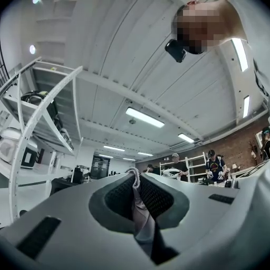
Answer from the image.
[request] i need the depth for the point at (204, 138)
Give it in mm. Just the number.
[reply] 3454
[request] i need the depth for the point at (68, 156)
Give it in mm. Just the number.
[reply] 3994
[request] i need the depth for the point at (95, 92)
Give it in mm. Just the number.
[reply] 1745
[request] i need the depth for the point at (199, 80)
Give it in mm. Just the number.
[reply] 1275
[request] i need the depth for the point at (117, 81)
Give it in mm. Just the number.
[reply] 1532
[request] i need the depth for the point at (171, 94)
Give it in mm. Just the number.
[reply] 1738
